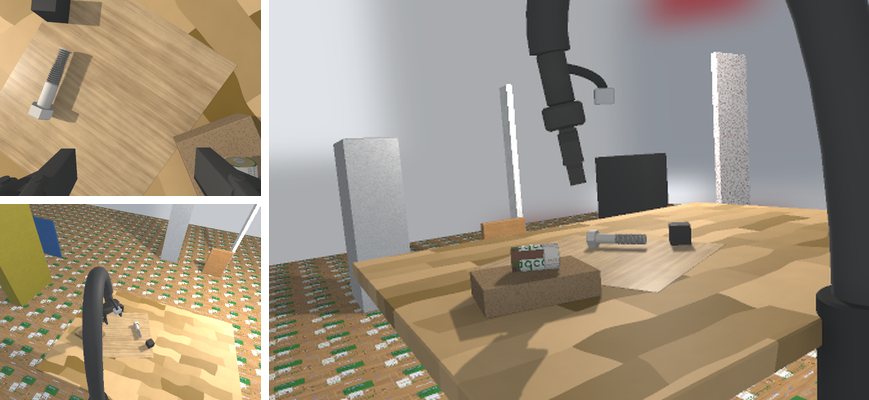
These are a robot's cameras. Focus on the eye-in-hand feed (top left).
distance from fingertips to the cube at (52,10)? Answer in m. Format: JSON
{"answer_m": 0.231}
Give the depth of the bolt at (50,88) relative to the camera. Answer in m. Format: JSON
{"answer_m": 0.237}
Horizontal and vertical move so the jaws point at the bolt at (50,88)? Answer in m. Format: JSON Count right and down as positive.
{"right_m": -0.124, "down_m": -0.036}
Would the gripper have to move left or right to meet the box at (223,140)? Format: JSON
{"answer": "right"}
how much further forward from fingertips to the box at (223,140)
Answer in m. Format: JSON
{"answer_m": 0.094}
